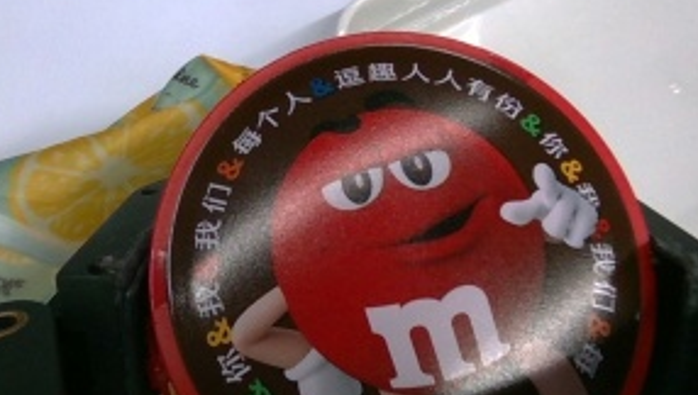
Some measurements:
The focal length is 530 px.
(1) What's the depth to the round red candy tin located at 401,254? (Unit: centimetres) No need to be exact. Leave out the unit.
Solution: 7
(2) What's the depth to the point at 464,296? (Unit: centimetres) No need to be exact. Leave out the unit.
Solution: 7
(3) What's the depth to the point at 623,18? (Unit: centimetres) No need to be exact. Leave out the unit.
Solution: 29
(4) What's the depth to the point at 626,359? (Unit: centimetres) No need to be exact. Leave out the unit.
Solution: 7
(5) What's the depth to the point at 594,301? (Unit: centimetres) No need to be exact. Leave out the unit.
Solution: 7
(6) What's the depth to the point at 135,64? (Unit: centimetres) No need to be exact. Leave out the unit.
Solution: 25
